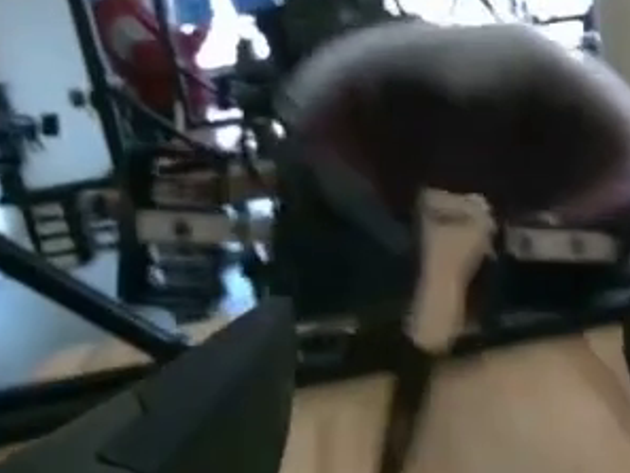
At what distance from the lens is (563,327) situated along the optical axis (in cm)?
59.0

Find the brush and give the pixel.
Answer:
(446,251)

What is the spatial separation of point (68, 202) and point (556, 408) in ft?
4.796

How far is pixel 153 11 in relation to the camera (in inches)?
101.44

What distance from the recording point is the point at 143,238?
0.809 ft

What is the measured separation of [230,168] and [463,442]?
1.053 feet

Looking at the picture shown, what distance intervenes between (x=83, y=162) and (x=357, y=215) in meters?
1.766

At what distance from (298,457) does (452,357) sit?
167 mm

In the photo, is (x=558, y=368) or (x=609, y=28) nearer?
(x=609, y=28)

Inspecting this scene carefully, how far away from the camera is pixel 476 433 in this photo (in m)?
0.484

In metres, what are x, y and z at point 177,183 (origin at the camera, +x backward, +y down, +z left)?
(-0.246, -0.019, 0.047)

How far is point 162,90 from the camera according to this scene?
8.555 ft

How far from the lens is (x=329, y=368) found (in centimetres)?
60.2

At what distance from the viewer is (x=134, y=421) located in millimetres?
70

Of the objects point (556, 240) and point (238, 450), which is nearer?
point (238, 450)

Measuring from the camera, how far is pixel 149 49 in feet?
8.441

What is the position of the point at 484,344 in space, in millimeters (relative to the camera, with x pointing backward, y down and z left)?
(-596, 95, -150)

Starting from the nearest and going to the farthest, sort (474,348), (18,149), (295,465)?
(295,465)
(474,348)
(18,149)
